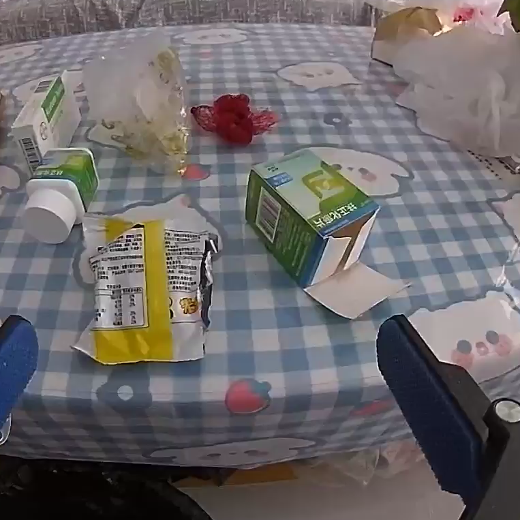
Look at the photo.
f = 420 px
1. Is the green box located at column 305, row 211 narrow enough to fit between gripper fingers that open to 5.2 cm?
no
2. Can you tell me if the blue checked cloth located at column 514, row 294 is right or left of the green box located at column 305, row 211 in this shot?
right
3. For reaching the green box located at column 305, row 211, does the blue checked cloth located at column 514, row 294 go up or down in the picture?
up
